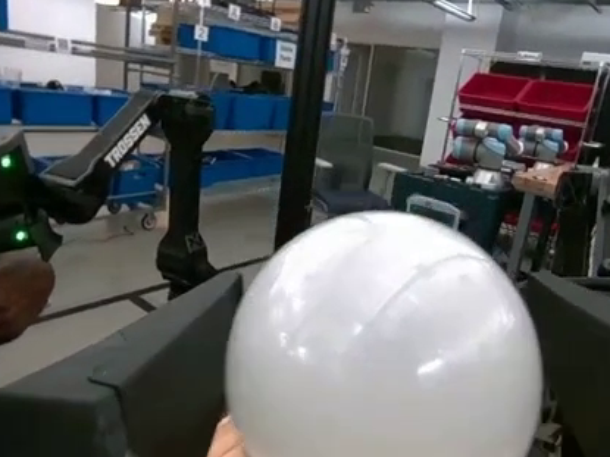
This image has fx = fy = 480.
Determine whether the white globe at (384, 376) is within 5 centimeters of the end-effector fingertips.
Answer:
yep
